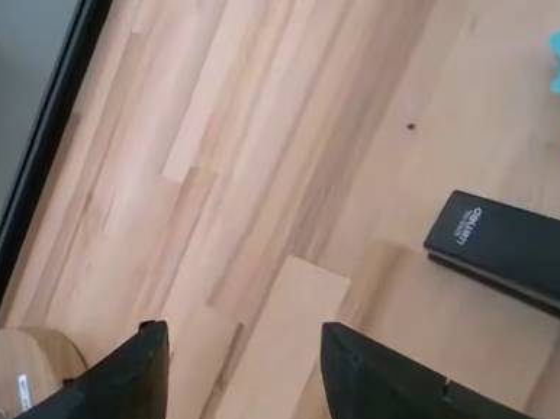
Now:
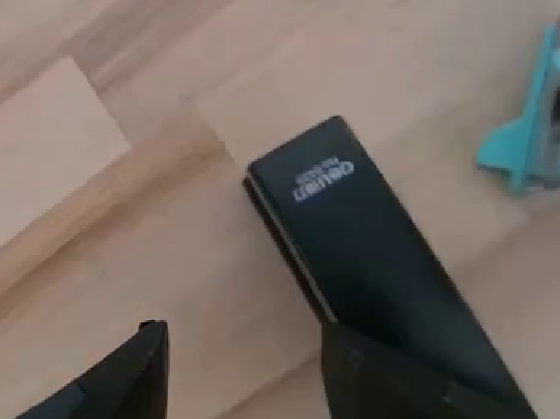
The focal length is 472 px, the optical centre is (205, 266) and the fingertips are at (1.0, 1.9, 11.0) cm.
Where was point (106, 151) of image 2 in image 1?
[337, 290]
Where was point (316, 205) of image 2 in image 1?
[475, 239]
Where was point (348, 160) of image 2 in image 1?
[476, 207]
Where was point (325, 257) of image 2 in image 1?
[515, 266]
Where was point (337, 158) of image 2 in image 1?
[469, 210]
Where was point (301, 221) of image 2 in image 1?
[472, 253]
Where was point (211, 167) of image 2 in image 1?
[403, 262]
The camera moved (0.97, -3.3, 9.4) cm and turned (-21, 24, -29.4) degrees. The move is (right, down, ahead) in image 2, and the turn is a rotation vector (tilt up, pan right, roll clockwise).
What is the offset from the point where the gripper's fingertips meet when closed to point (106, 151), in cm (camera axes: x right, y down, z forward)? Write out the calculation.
Match in image 1: (337, 290)
Lens distortion: small
With the camera's turn undone = (337, 290) rotated by (21, -24, 29.4) degrees = (159, 131)
Disparity in x = 159 - 106 = 53 px
Pixels from centre = 159 - 205 = -46 px
Depth = (focal length · move right - pixels from centre · move ahead) / disparity = (472 · 0.97 - (-46) · 9.4) / 53 = (457.84 - (-432.4)) / 53 = 890.24 / 53 = 16.8 cm
Right of the camera = (x - centre x) · depth / focal length = (106 - 205) · 16.8 / 472 = -3.5 cm
Down from the camera = (y - centre y) · depth / focal length = (151 - 266) · 16.8 / 472 = -4.1 cm
Offset = (right, down, depth) - fingertips = (-3.5, -4.1, 16.8) - (1.0, 1.9, 11.0) = (-4.5, -6.0, 5.8) cm
Between the fingers? no
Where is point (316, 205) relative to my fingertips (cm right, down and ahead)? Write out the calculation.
Match in image 1: (475, 239)
Lens distortion: small
With the camera's turn undone = (475, 239) rotated by (21, -24, 29.4) degrees = (287, 157)
Disparity in y = 157 - 205 = -48 px
Pixels from centre = 157 - 266 = -109 px
Depth = (focal length · move down - pixels from centre · move ahead) / disparity = (472 · (-3.3) - (-109) · 9.4) / (-48) = (-1557.6 - (-1024.6)) / (-48) = -533 / (-48) = 11.1 cm
Right of the camera = (x - centre x) · depth / focal length = (316 - 205) · 11.1 / 472 = 2.6 cm
Down from the camera = (y - centre y) · depth / focal length = (205 - 266) · 11.1 / 472 = -1.4 cm
Offset = (right, down, depth) - fingertips = (2.6, -1.4, 11.1) - (1.0, 1.9, 11.0) = (1.6, -3.3, 0.1) cm
Between the fingers? no
